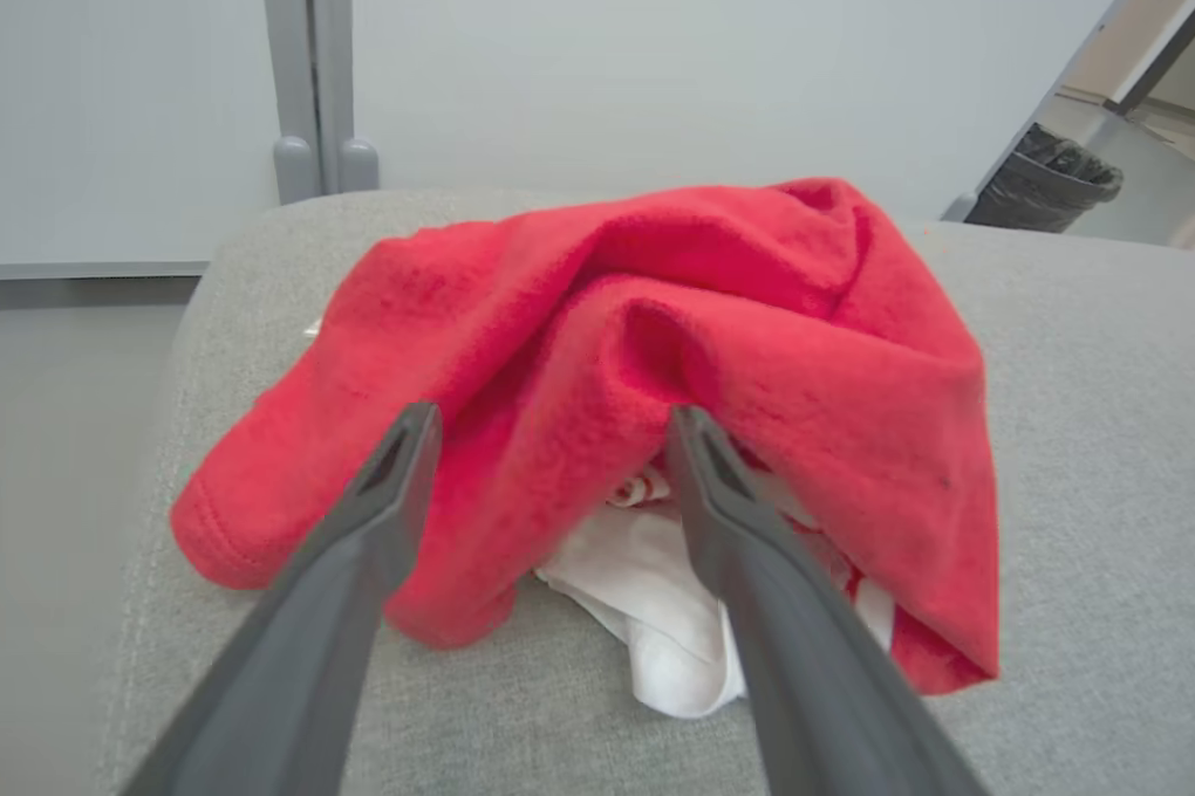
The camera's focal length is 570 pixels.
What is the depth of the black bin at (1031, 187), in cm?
91.7
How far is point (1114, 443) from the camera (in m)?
0.27
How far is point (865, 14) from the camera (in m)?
0.66
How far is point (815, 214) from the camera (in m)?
0.14
